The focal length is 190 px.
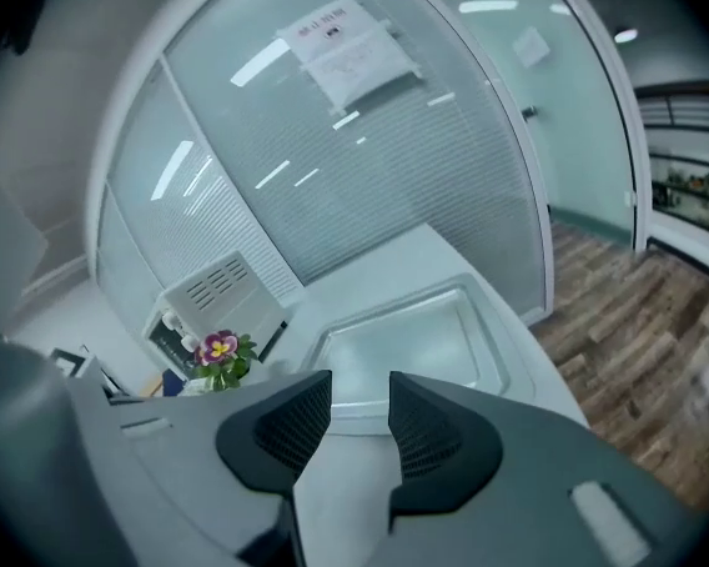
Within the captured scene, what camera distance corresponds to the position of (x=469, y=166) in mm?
541

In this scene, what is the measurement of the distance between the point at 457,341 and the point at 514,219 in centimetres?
72.3

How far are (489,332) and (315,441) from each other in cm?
19.0

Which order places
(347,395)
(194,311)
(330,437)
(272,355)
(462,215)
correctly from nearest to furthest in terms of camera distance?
(330,437) < (347,395) < (194,311) < (272,355) < (462,215)

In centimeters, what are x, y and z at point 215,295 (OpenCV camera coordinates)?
(-31.5, 2.7, 37.2)

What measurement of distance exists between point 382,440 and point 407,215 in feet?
2.195

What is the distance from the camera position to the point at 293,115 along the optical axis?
0.528m

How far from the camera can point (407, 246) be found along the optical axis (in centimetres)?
54.1

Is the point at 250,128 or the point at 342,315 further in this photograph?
the point at 250,128

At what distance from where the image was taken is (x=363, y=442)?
6.16 inches

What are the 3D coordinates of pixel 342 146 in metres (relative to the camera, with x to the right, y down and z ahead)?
(-0.043, -0.477, 0.573)

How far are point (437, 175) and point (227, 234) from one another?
0.921 metres

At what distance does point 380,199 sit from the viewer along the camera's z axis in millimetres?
645

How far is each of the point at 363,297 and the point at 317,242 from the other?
42.2cm

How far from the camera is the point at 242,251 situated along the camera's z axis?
2.663 feet

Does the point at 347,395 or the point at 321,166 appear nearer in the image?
the point at 347,395

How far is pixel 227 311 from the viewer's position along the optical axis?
1.270ft

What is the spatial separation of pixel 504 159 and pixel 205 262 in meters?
1.455

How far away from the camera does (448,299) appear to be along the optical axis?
26.3cm

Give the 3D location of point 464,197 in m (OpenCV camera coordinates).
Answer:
(0.402, -0.313, 0.594)

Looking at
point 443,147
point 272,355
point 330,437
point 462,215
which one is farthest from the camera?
point 462,215

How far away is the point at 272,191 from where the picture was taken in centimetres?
67.2

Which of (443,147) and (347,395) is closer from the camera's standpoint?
(347,395)
